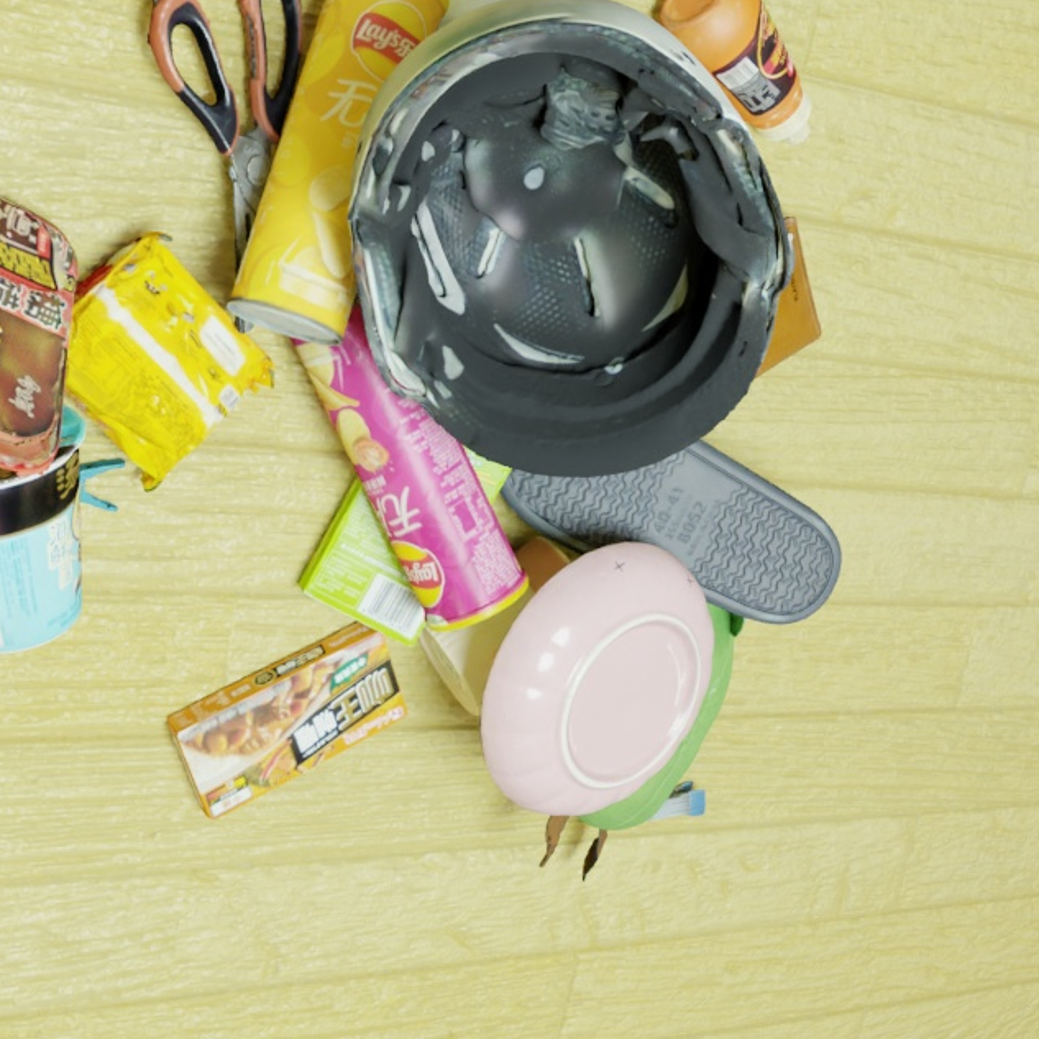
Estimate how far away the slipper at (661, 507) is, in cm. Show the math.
Opposite edges: (511, 472), (827, 601)
True span parallel to the image plane ≈ 23.8 cm
Apparent span = √((827 − 511)² + (601 − 472)²) = 341 px
Focal length ≈ 1510 px
Distance = focal length × true span ÷ apparent span = 1510 × 23.8 ÷ 341 = 105.4 cm
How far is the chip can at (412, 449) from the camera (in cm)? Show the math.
Opposite edges: (352, 313), (492, 617)
True span parallel to the image plane ≈ 20.8 cm
Apparent span = √((492 − 352)² + (617 − 313)²) = 335 px
Distance = focal length × true span ÷ apparent span = 1510 × 20.8 ÷ 335 = 93.8 cm
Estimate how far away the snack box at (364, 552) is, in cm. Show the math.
Opposite edges: (471, 454), (377, 630)
True span parallel to the image plane ≈ 13.1 cm
Apparent span = √((471 − 377)² + (630 − 454)²) = 200 px
Distance = focal length × true span ÷ apparent span = 1510 × 13.1 ÷ 200 = 98.9 cm
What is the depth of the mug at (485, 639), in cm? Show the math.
Opposite edges: (548, 540), (455, 699)
True span parallel to the image plane ≈ 12.5 cm
Apparent span = √((548 − 455)² + (699 − 540)²) = 184 px
Distance = focal length × true span ÷ apparent span = 1510 × 12.5 ÷ 184 = 102.6 cm
